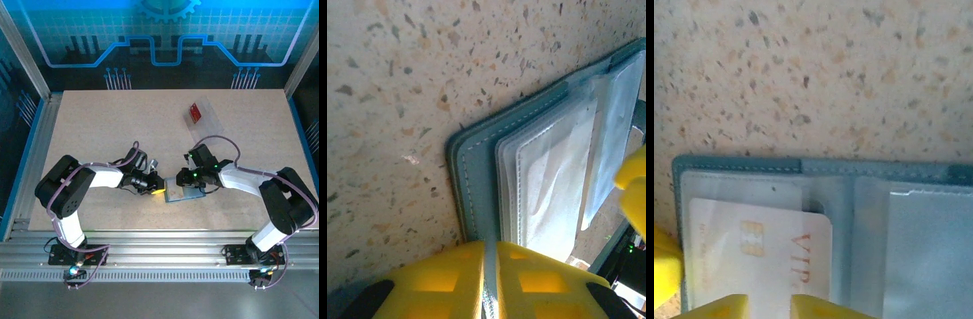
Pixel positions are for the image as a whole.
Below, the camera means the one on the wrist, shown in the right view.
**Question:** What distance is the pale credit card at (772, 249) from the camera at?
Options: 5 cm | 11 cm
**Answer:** 11 cm

